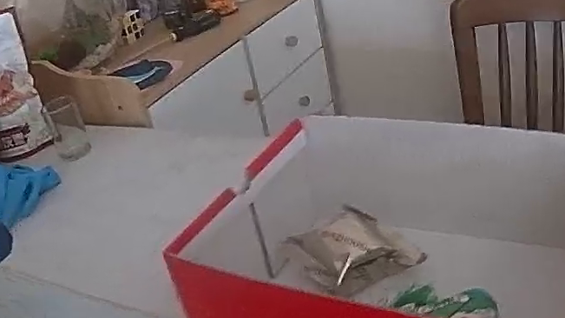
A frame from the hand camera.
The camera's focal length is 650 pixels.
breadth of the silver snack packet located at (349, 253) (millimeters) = 80
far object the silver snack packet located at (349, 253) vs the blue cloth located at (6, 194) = blue cloth
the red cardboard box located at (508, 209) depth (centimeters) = 53.1
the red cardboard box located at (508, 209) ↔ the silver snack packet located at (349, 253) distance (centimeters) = 14.2
